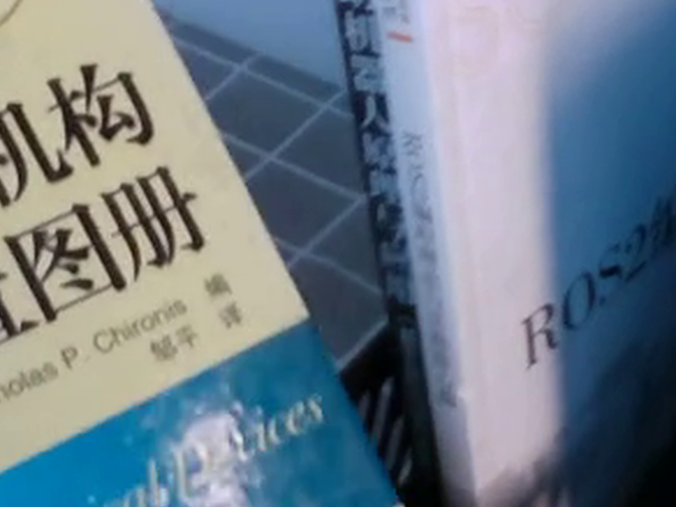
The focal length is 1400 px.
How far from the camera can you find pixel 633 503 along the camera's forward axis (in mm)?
388

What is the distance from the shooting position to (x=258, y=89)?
631 mm

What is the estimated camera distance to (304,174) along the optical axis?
0.591m

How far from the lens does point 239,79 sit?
0.635 m

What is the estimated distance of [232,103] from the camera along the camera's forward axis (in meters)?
0.623

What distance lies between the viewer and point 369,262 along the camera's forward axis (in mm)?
554

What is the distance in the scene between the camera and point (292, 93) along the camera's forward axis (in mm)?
628

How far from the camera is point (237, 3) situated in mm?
694
